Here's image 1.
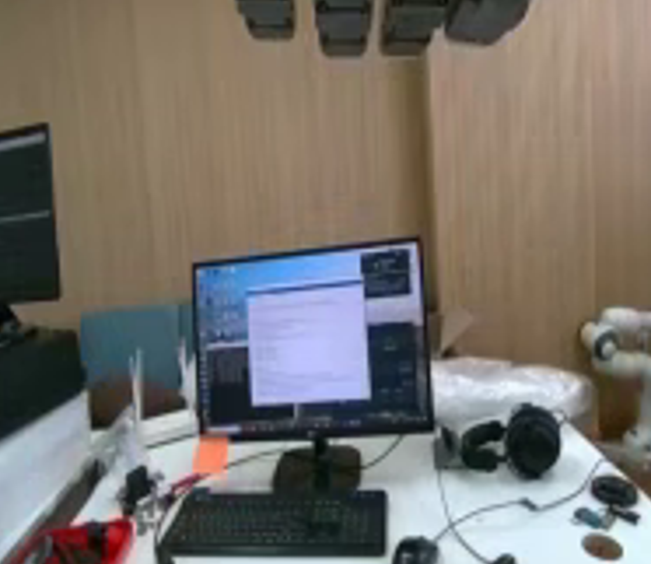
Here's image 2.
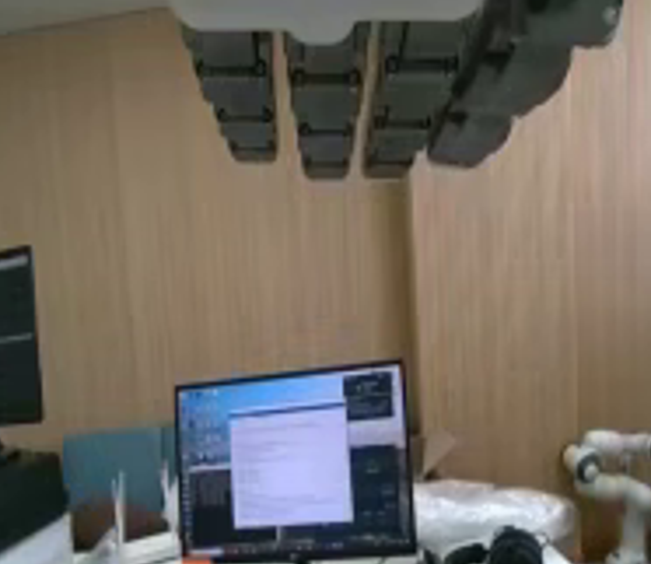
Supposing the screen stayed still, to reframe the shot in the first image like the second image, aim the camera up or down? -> up
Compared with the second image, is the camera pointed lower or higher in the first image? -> lower
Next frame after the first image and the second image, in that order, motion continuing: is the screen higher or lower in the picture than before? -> lower
